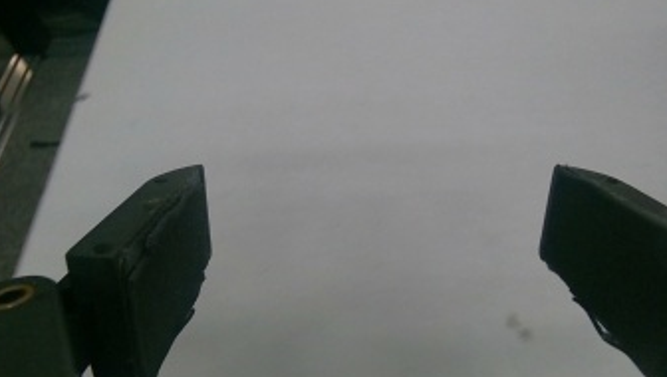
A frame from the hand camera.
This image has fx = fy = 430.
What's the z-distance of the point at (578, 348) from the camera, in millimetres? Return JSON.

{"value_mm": 126}

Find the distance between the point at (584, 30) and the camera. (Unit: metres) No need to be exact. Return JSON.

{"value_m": 0.21}

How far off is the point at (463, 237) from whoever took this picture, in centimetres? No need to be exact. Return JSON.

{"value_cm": 15}

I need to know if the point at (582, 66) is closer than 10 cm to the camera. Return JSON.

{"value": false}

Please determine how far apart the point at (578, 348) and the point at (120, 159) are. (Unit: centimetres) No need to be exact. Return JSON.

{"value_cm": 17}

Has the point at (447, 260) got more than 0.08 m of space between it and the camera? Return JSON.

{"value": true}

